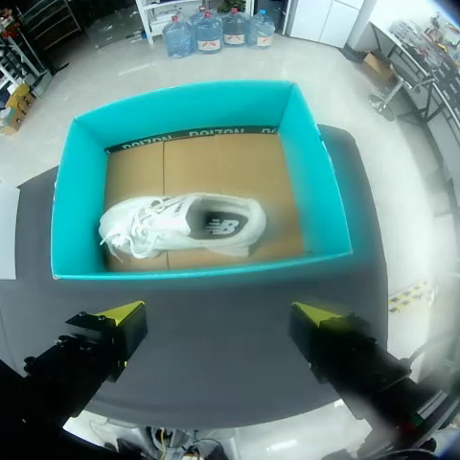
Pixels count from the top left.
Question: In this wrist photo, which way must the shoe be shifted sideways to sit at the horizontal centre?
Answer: right

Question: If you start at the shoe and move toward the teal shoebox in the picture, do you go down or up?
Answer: up

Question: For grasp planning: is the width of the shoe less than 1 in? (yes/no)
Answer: No.

